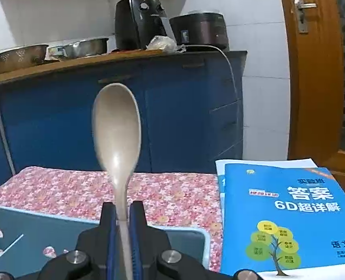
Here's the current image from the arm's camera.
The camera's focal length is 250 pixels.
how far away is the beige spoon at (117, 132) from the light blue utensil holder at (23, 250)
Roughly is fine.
4 inches
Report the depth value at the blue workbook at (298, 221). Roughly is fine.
10 inches
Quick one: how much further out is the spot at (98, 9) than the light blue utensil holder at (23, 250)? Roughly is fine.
40 inches
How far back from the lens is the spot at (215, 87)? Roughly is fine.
45 inches
